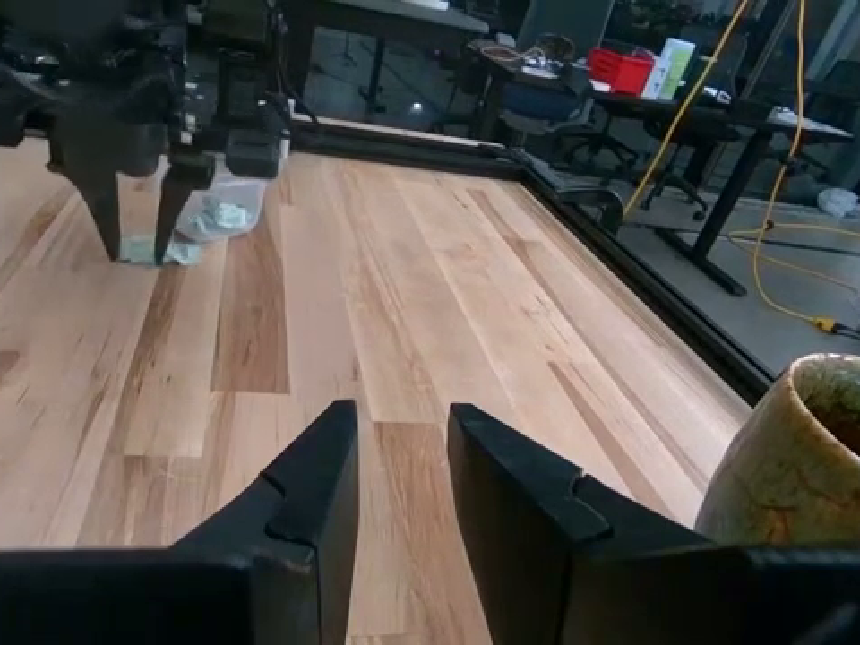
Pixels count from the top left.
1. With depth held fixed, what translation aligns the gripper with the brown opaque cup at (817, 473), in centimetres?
right 13.4 cm, then down 5.1 cm
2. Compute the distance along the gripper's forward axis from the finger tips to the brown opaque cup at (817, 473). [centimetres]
around 5.6 cm
